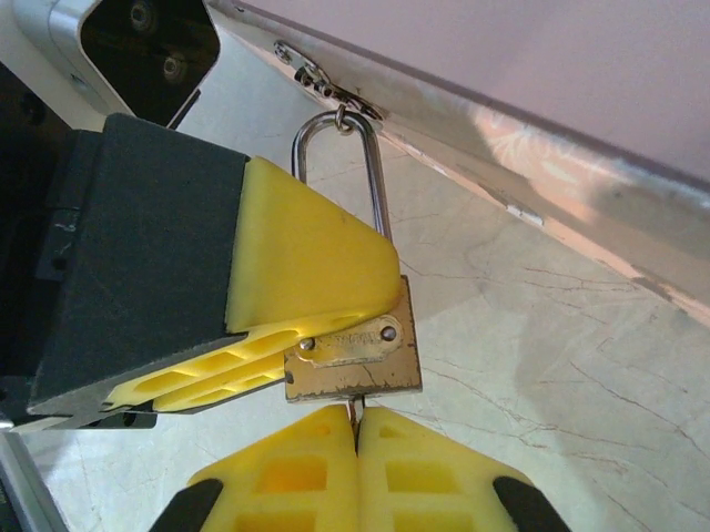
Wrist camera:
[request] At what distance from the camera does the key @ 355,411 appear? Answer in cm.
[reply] Approx. 8.8 centimeters.
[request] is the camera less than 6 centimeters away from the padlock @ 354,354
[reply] No.
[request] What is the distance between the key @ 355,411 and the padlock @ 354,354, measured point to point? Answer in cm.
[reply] Approx. 1.2 centimeters.
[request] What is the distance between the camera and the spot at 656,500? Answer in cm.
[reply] Approx. 10.4 centimeters.
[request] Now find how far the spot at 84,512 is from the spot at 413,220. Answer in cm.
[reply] Approx. 26.5 centimeters.
